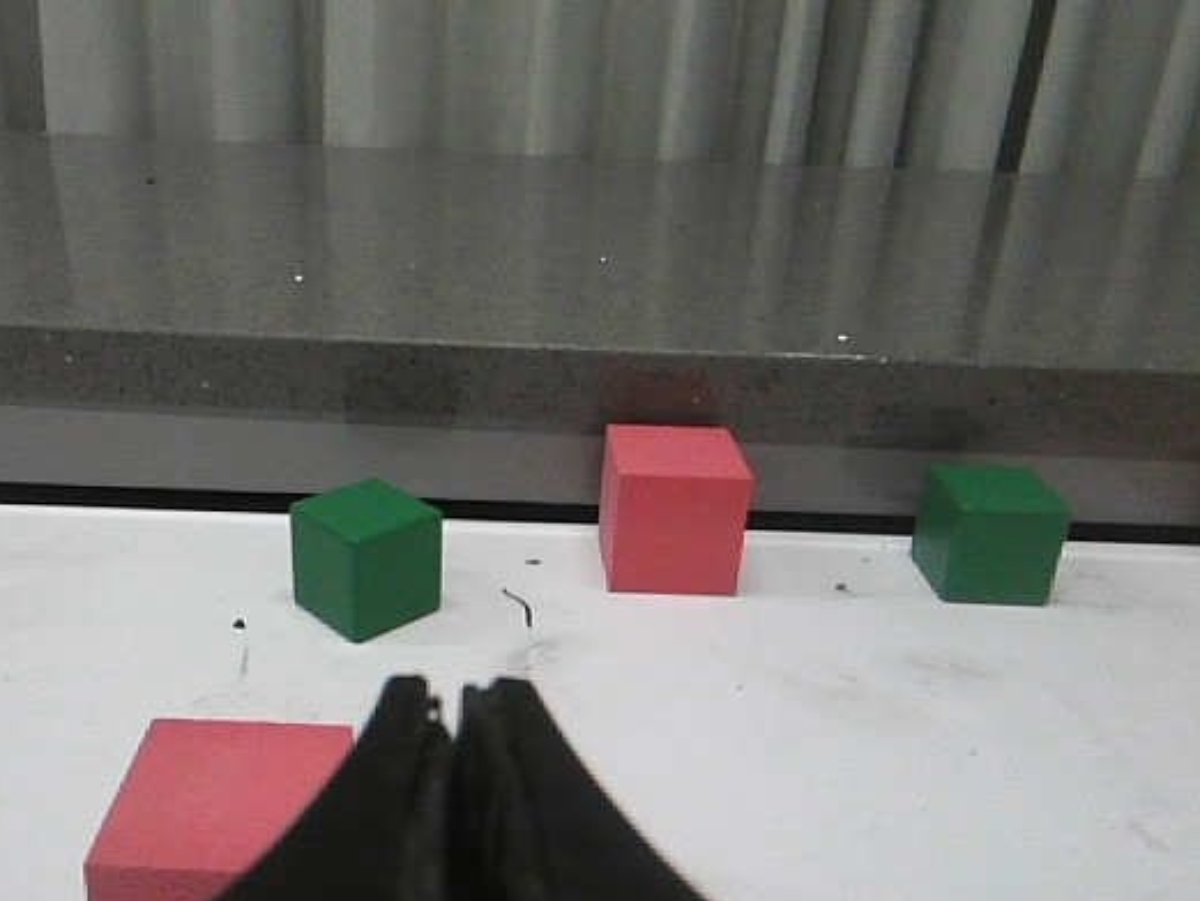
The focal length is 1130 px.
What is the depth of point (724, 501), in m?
0.502
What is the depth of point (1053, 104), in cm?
110.1
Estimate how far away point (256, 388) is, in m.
0.564
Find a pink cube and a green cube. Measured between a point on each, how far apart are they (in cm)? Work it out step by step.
Pink cube: pixel (206, 833), depth ≈ 28.7 cm
Green cube: pixel (367, 556), depth ≈ 46.4 cm
Difference across the image ≈ 6.6 cm
Depth difference = 46.4 - 28.7 = 17.7 cm
Distance = sqrt(difference across the image^2 + depth difference^2) = sqrt(6.6^2 + 17.7^2) = 18.9 cm
